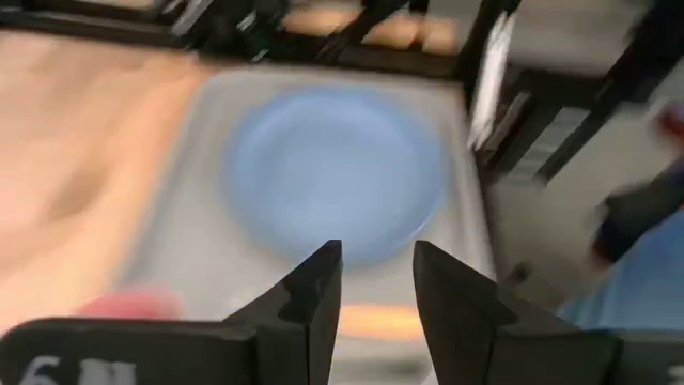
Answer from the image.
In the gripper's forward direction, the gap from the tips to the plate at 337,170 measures 0.312 m.
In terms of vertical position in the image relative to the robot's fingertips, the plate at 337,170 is further up.
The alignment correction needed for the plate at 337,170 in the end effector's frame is 0.021 m to the left and 0.059 m down.
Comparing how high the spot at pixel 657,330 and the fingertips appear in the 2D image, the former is lower.
